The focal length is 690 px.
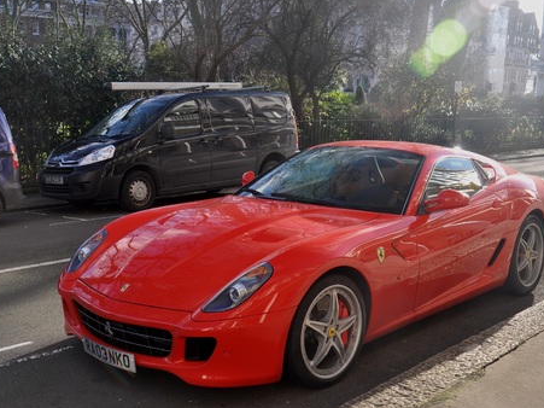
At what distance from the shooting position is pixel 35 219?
11.0 meters

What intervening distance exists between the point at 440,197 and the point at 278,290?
1.64 m

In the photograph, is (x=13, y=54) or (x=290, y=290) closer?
(x=290, y=290)

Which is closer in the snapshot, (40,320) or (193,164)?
(40,320)

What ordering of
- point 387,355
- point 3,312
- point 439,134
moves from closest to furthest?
point 387,355 → point 3,312 → point 439,134

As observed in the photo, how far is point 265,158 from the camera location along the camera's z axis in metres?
13.4

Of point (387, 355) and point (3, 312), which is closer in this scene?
point (387, 355)

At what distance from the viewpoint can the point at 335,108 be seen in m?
27.0

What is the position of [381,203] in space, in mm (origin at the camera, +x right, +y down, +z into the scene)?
(785, -4, 4933)

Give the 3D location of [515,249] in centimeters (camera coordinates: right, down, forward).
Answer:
(209, 39, 593)

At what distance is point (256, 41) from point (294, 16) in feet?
11.3

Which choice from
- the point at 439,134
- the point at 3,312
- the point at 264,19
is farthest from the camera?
the point at 439,134

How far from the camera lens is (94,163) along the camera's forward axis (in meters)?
11.2

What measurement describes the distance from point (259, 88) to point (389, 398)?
412 inches

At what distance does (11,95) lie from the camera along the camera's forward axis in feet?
45.1

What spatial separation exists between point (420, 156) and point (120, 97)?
1122 cm

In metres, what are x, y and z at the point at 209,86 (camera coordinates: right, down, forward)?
(-1.22, -2.29, 13.44)

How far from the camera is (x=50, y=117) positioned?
14321 millimetres

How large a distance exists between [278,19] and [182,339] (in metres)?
18.6

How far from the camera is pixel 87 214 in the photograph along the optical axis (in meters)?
11.6

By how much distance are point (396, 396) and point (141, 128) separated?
8.71 meters

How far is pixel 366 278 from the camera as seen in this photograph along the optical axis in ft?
14.0

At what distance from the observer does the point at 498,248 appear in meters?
5.65
